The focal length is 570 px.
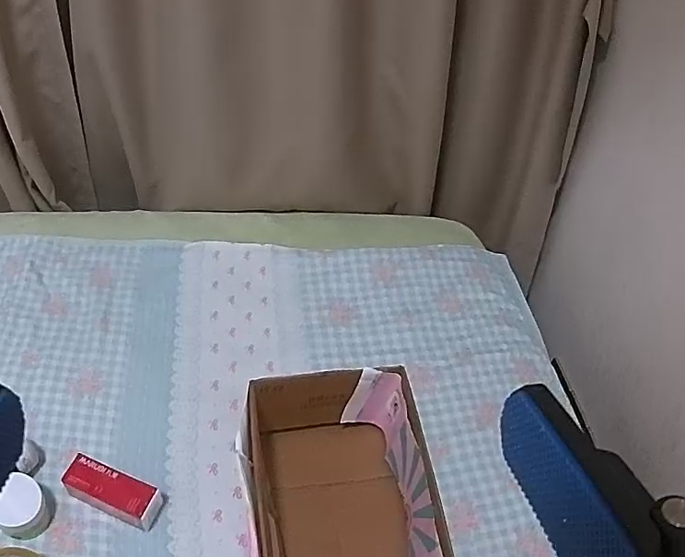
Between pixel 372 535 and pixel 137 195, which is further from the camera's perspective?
pixel 137 195

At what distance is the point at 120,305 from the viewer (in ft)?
2.445

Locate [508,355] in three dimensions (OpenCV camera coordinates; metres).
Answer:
(0.233, 0.110, 0.768)

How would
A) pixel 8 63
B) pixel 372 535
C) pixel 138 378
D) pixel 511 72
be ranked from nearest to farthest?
pixel 372 535 → pixel 138 378 → pixel 8 63 → pixel 511 72

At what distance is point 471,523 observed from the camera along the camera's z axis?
0.575m

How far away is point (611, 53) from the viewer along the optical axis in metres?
0.860

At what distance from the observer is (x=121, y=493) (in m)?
0.515

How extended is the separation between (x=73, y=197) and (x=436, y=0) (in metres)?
0.774

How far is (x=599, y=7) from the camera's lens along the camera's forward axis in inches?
33.44

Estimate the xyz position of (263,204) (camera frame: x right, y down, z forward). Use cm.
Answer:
(-13.9, -13.1, 100.0)

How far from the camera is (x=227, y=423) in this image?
63.5 centimetres

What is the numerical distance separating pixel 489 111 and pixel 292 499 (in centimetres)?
76.4

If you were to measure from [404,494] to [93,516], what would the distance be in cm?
32.3

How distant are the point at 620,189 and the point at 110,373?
0.829 meters

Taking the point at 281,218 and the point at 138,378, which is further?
the point at 281,218

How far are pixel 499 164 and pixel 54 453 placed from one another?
0.934m

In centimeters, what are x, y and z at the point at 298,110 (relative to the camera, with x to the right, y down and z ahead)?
(-6.9, -27.7, 90.8)

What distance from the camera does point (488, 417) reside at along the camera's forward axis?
2.253ft

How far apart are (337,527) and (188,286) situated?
40.4cm

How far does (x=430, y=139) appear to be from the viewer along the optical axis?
1.006m

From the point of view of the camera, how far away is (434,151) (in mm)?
1027

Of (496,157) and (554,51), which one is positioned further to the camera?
(496,157)

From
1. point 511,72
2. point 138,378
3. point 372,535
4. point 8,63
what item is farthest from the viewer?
point 511,72
